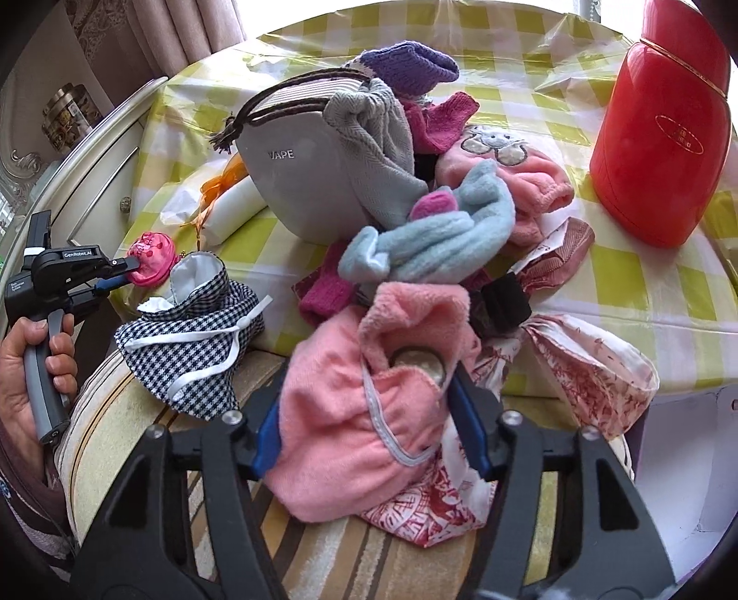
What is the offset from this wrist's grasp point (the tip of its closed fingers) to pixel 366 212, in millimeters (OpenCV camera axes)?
(-6, -82, 43)

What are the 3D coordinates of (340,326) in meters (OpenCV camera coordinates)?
(-0.013, 0.015, 0.110)

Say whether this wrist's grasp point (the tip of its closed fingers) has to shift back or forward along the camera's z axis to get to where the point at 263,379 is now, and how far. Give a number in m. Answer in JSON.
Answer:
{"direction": "forward", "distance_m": 0.033}

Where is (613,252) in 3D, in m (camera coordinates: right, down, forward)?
(0.199, -0.028, 0.172)

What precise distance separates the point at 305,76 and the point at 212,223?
18.6 centimetres

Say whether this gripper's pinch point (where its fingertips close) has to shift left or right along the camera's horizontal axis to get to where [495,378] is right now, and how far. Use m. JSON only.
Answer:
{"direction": "right", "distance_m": 0.064}

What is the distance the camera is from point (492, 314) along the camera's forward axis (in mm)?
141

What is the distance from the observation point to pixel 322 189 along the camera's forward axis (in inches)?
6.47

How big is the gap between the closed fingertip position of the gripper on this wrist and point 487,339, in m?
0.064

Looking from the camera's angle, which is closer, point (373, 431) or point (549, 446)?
point (549, 446)

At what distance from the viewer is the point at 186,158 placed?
1.159 ft

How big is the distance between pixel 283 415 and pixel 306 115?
135 millimetres

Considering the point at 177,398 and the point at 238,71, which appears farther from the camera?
the point at 238,71

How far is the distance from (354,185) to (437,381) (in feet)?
0.339

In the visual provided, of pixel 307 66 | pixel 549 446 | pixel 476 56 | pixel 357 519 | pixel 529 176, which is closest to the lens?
pixel 549 446

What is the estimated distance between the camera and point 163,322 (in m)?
0.122

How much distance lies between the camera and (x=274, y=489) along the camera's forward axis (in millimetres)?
83

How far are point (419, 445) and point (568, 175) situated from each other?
28.3cm

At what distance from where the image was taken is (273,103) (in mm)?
117

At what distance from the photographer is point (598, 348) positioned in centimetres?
11.5

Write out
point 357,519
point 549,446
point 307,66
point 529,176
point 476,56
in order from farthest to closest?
1. point 307,66
2. point 476,56
3. point 529,176
4. point 357,519
5. point 549,446

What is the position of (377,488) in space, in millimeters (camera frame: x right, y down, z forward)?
(2, 78, 89)

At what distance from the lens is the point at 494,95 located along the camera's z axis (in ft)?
1.114

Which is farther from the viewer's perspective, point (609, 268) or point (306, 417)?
point (609, 268)

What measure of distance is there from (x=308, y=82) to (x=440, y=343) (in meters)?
0.141

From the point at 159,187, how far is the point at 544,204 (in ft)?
1.663

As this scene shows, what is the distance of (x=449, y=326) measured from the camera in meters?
0.101
